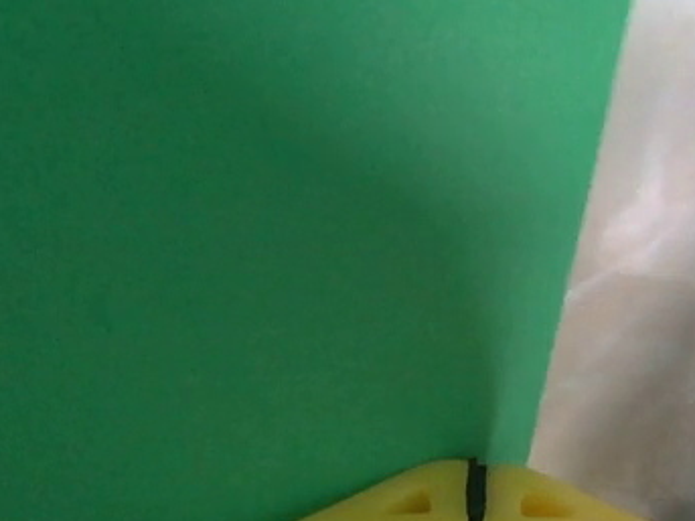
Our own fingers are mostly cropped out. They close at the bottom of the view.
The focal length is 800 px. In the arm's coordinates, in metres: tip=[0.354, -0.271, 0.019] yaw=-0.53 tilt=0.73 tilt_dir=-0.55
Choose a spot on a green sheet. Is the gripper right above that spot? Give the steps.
Green sheet: at (209, 187)
Where the gripper would land: (460, 493)
Offset right in the image ~ -0.026 m
Offset up in the image ~ 0.050 m
Image right, in the arm's axes = (cos(yaw), sin(yaw)) = (cos(-0.53), sin(-0.53)) = (0.863, -0.506)
Image up, in the arm's axes = (-sin(yaw), cos(yaw)) = (0.506, 0.863)
Move = offset right * image right + offset up * image up = -0.026 * (0.863, -0.506) + 0.050 * (0.506, 0.863) = (0.003, 0.056) m
New position = tip + move = (0.354, -0.271) + (0.003, 0.056) = (0.357, -0.215) m
Distance to move = sqrt(0.003**2 + 0.056**2) = 0.056 m
Lined up (within 0.02 m)? 0.056 >= 0.02, so no
